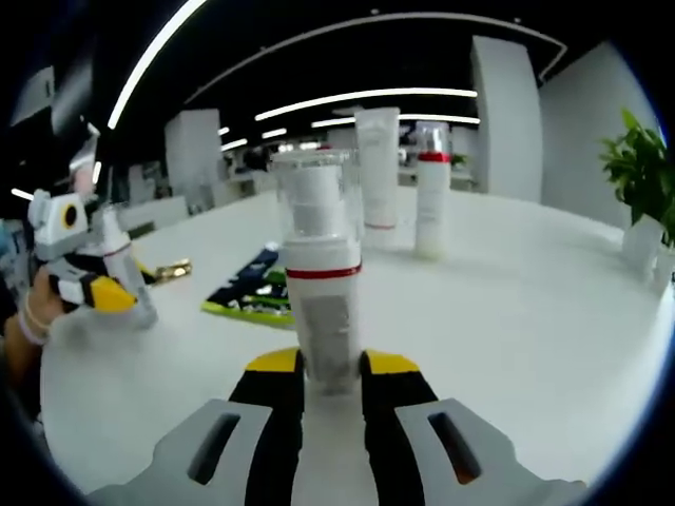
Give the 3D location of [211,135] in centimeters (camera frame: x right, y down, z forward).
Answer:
(-252.5, -240.9, 362.5)

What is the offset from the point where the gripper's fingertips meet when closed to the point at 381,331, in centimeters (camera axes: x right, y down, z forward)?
(2.7, 0.9, 4.5)

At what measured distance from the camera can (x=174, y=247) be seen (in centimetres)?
39.6

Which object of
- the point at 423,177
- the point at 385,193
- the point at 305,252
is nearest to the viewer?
the point at 305,252

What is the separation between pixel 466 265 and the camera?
273 mm

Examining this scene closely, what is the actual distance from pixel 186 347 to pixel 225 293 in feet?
0.253

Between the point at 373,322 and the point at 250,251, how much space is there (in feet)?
0.805

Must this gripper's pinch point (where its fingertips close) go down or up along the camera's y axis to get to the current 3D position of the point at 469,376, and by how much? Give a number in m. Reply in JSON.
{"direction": "down", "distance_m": 0.031}

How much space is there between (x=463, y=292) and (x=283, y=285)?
0.195 meters

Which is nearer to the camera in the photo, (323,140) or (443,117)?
(443,117)

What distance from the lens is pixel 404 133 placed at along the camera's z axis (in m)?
3.992

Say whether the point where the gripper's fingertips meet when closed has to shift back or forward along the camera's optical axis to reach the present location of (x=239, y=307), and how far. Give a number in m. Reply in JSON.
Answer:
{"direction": "forward", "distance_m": 0.063}

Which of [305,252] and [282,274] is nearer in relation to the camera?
[305,252]

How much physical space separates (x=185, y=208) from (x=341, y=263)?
7.635 ft

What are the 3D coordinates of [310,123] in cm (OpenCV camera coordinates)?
(-52.3, -279.6, 426.2)

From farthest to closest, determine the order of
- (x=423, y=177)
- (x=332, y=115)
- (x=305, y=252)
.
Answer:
1. (x=332, y=115)
2. (x=423, y=177)
3. (x=305, y=252)

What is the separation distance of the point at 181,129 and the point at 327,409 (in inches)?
192.56

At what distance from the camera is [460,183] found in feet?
7.253

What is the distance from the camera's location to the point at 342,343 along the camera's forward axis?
9.1 cm

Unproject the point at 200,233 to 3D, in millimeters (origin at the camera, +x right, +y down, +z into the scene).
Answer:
(-328, -48, 478)

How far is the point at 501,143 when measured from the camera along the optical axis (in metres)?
1.782

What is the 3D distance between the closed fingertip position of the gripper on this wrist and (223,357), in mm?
102

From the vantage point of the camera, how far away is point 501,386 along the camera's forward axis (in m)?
0.101

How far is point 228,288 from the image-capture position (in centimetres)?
22.6

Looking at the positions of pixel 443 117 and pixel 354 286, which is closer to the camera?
pixel 354 286

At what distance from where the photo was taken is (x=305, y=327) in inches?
3.51

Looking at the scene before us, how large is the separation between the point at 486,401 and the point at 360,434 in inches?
3.31
